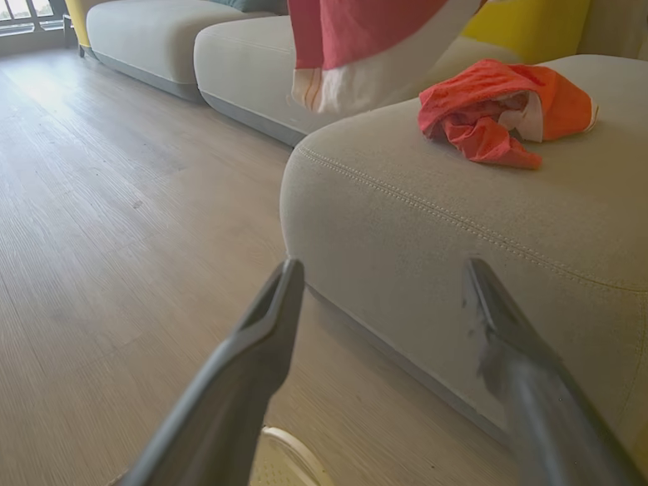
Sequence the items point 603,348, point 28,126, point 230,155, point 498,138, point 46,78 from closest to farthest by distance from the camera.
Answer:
point 603,348 → point 498,138 → point 230,155 → point 28,126 → point 46,78

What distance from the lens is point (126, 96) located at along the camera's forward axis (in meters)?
1.901

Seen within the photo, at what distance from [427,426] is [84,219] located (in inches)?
37.30

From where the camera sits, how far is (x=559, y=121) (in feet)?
1.558

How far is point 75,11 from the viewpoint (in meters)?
2.254

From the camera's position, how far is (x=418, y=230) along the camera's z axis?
17.84 inches

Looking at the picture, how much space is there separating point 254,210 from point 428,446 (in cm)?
72.0

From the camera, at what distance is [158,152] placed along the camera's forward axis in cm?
140.3

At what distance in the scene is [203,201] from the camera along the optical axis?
113.5cm

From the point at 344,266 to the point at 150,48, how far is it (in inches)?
62.03

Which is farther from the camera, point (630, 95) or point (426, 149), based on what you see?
point (630, 95)

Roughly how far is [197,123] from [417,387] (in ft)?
4.377

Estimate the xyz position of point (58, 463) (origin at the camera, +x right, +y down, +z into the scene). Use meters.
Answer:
(-0.349, 0.292, 0.602)

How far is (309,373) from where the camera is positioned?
68.1cm

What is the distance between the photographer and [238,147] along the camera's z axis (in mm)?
1419

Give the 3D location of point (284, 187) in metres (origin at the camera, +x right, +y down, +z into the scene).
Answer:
(-0.060, -0.088, 0.658)

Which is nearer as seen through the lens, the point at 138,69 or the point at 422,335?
the point at 422,335

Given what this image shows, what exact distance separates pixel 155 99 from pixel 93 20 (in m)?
0.678

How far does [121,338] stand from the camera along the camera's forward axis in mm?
774

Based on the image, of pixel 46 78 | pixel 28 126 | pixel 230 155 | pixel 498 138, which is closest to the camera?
pixel 498 138

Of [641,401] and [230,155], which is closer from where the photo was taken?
[641,401]

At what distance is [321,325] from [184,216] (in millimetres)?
514

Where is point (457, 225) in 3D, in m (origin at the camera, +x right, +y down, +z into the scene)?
(0.142, -0.018, 0.419)
